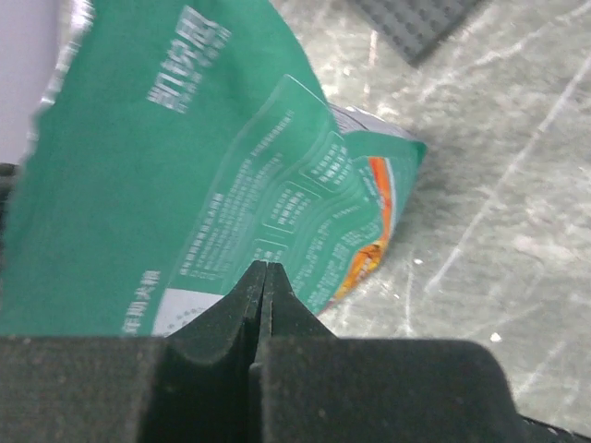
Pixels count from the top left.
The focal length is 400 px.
Out of pixel (91, 90) and pixel (283, 66), which one is the farther away? Tell me briefly. It's pixel (283, 66).
Out of pixel (584, 30) and pixel (119, 88), which one is the farther away? Tell me briefly. It's pixel (584, 30).
Give me the range from the camera to pixel (51, 210). Tell me briefly. It's 12.9 centimeters away.
Find the distance between pixel (143, 100) and the camera. Tell me briefly. Somewhere near 13.4 centimeters.
Estimate depth: pixel (15, 239). Tell me briefly. Around 12.5 centimeters.
Checking: how far is pixel (91, 90) from pixel (119, 88)? Tell me briefly. Approximately 0.8 centimeters.
Give the 3D distance separating pixel (143, 100) and pixel (51, 210). Tell me briefly. Estimated: 4.8 centimeters.
